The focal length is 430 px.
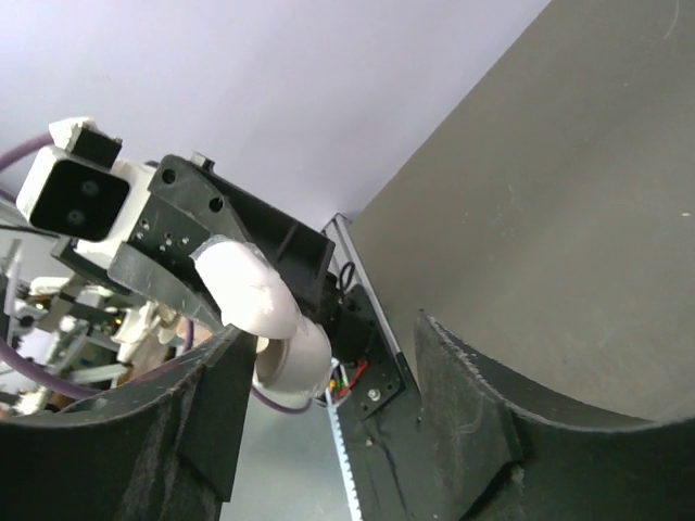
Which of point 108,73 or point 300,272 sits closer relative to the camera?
point 300,272

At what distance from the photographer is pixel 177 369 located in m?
0.093

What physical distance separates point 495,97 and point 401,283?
0.302 metres

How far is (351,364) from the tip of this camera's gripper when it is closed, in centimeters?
39.9

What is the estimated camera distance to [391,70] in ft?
2.195

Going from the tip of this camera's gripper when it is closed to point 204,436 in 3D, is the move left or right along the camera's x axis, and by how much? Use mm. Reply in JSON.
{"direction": "left", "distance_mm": 26}

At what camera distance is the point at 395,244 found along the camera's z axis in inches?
24.29

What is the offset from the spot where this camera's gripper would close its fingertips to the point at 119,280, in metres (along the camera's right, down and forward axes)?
(-0.114, -0.012, 0.069)

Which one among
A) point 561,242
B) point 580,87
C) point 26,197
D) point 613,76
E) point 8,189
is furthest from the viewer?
point 8,189

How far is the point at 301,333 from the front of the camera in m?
0.141

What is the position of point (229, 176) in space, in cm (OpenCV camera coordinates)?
(-19.8, -14.8, 71.7)

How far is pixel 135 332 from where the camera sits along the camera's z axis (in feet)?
4.318

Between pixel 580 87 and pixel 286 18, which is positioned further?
pixel 286 18

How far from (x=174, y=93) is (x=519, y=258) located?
20.99 inches

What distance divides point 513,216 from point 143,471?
0.471 meters

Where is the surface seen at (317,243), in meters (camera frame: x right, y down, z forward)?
(-0.016, -0.011, 0.230)

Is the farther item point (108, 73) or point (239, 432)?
point (108, 73)

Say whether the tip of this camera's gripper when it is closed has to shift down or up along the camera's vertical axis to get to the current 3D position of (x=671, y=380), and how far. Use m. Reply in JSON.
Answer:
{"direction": "down", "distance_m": 0.061}

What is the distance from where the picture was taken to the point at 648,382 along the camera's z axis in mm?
302

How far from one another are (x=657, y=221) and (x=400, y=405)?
298 mm

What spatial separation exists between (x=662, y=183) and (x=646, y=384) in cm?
17.6

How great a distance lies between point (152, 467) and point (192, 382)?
0.023m

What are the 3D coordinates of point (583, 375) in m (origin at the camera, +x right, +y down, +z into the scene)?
(0.190, 0.089, 0.338)

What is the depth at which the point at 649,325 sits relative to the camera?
0.319 meters

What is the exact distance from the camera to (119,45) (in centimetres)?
57.6

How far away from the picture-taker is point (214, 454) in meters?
0.096

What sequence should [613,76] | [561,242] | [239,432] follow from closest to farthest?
[239,432], [561,242], [613,76]
